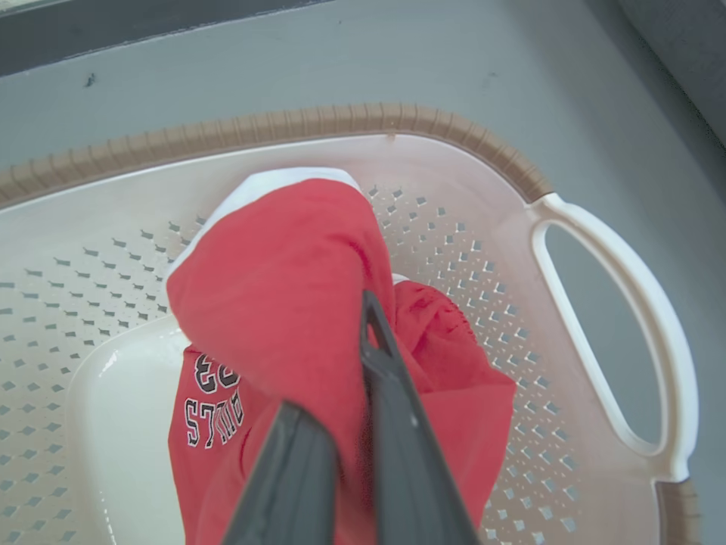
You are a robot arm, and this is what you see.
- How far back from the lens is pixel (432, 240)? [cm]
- 20.9 cm
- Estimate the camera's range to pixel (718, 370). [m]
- 0.345 m
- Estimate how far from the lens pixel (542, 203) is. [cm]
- 15.5 cm
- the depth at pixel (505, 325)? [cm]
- 18.5 cm
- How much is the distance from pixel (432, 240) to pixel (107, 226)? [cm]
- 16.8 cm
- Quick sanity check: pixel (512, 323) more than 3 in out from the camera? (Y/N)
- Y
